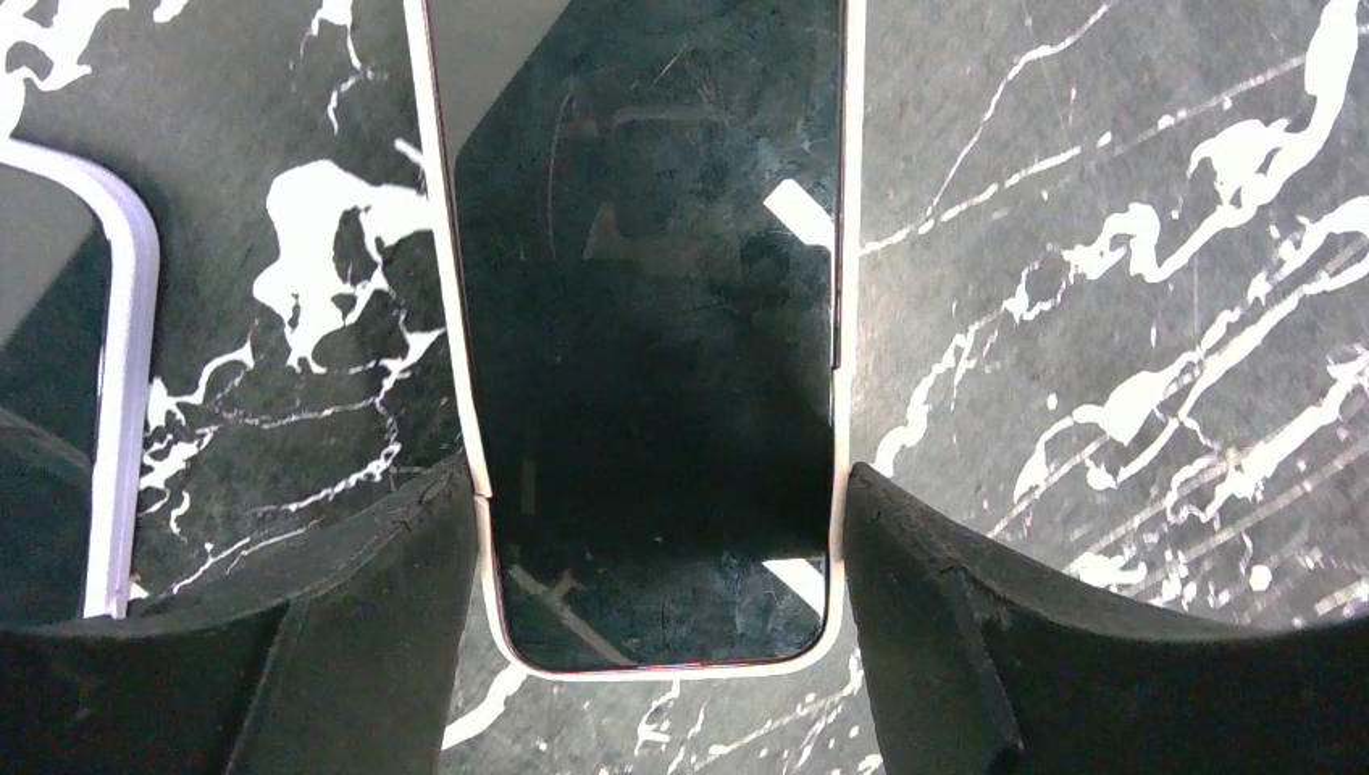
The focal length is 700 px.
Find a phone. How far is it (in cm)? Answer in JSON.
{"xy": [643, 173], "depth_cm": 11.7}
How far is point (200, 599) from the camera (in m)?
0.08
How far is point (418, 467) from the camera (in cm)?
14.8
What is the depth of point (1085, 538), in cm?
18.5
